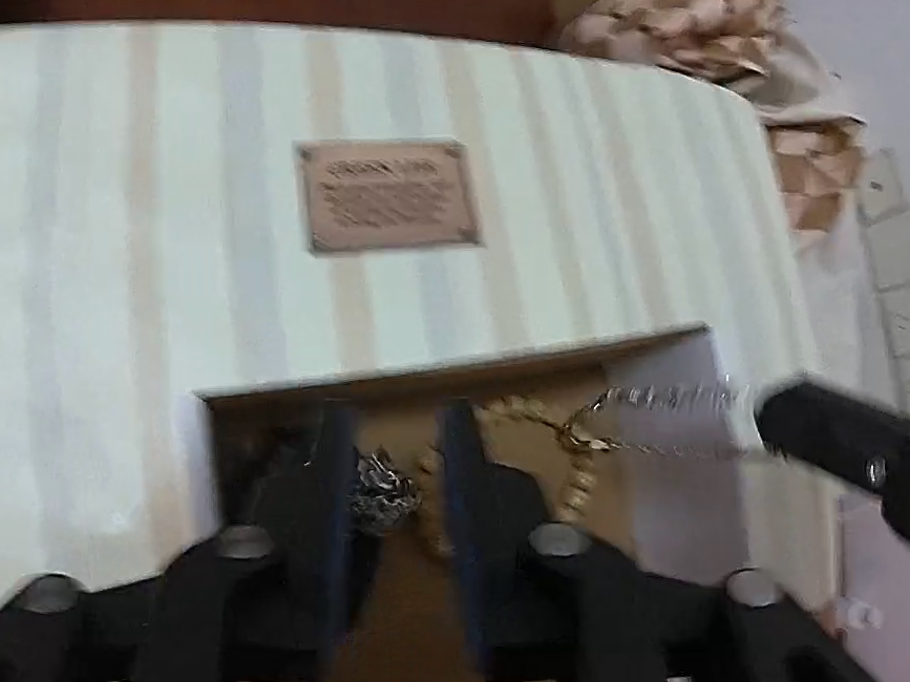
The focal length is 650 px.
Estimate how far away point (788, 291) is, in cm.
32.0
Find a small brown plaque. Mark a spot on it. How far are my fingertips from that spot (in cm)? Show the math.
Where the fingertips would meet: pixel (387, 417), depth ≈ 13.1 cm
Small brown plaque: pixel (369, 197), depth ≈ 26.7 cm
Forward = object depth - fingertip depth = 26.7 - 13.1 = 13.6 cm
Right of the fingertips ≈ -0.8 cm
Down from the fingertips ≈ -5.6 cm
Straight-line distance = √(forward² + right² + down²) = √(13.6² + (-0.8)² + (-5.6)²) = 14.7 cm
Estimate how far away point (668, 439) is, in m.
0.230
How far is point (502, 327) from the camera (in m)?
0.265
